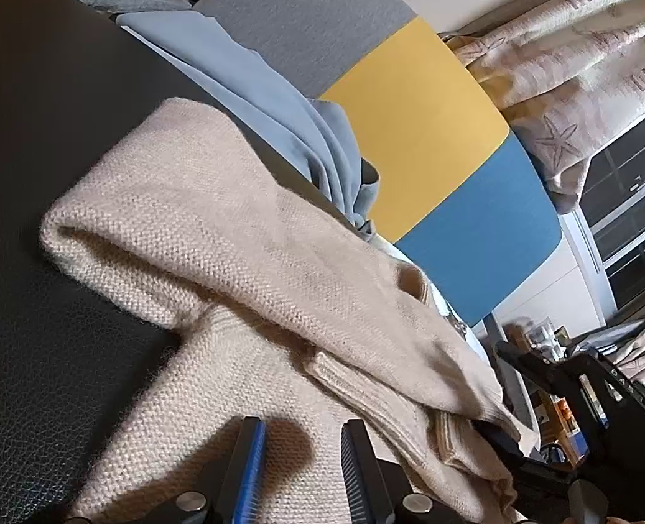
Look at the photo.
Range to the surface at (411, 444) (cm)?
17.1 cm
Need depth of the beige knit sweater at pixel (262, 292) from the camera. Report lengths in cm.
14.0 cm
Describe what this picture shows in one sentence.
A beige knit garment lies on a black leather-like surface in front of a gripper, with a grey-blue cloth, a grey, yellow and blue panel, and a patterned curtain by a window behind it.
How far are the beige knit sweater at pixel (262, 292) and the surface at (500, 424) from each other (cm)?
21.1 cm
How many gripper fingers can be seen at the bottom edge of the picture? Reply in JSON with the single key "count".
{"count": 2}
